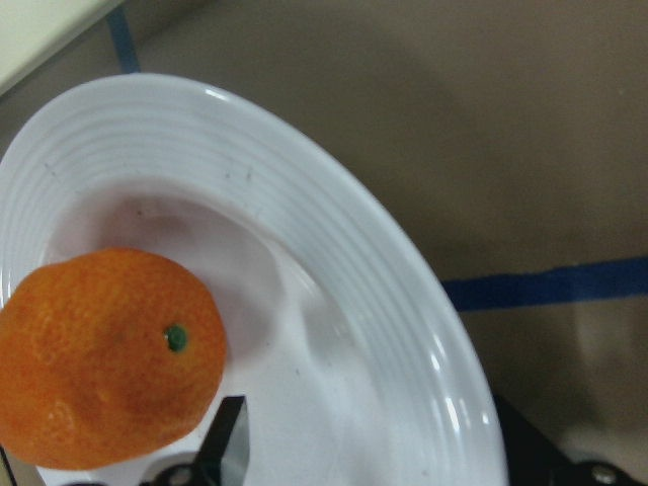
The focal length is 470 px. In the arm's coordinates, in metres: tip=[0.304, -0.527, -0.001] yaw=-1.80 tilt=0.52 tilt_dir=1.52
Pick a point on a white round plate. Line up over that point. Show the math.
White round plate: pixel (314, 230)
Going straight down, the gripper lands at: (360, 412)
Error right in the picture ≈ 0.002 m
Error up in the picture ≈ 0.067 m
Picture right, in the arm's axes = (cos(yaw), sin(yaw)) = (cos(-1.80), sin(-1.80)) = (-0.227, -0.974)
Picture up, in the arm's axes = (-sin(yaw), cos(yaw)) = (0.974, -0.227)
Move = error right * picture right + error up * picture up = 0.002 * (-0.227, -0.974) + 0.067 * (0.974, -0.227) = (0.065, -0.017) m
Goal = tip + move = (0.304, -0.527) + (0.065, -0.017) = (0.369, -0.544) m
Length of the move = sqrt(0.065^2 + (-0.017)^2) = 0.067 m
Lined up to begin with (within 0.02 m)? 0.067 >= 0.02, so no
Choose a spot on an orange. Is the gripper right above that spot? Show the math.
Orange: pixel (113, 346)
Going straight down, the gripper lands at: (360, 412)
Error right in the picture ≈ -0.052 m
Error up in the picture ≈ 0.034 m
Picture right, in the arm's axes = (cos(yaw), sin(yaw)) = (cos(-1.80), sin(-1.80)) = (-0.227, -0.974)
Picture up, in the arm's axes = (-sin(yaw), cos(yaw)) = (0.974, -0.227)
Move = error right * picture right + error up * picture up = -0.052 * (-0.227, -0.974) + 0.034 * (0.974, -0.227) = (0.045, 0.043) m
Goal = tip + move = (0.304, -0.527) + (0.045, 0.043) = (0.349, -0.484) m
Length of the move = sqrt(0.045^2 + 0.043^2) = 0.062 m
Lined up (within 0.02 m)? 0.062 >= 0.02, so no
